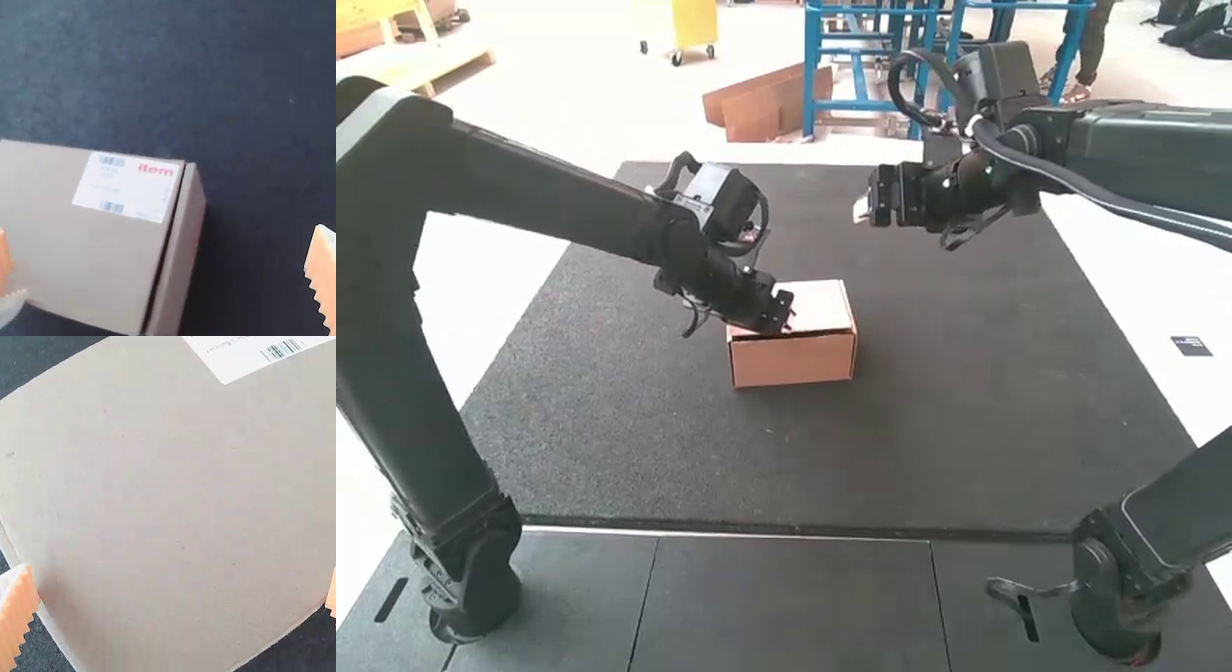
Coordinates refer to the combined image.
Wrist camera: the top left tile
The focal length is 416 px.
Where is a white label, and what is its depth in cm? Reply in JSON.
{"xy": [126, 184], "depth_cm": 29.3}
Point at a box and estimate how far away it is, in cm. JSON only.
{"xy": [88, 240], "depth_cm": 28.3}
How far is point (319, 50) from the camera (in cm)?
41.7
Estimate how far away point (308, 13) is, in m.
0.443
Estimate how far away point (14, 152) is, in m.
0.334
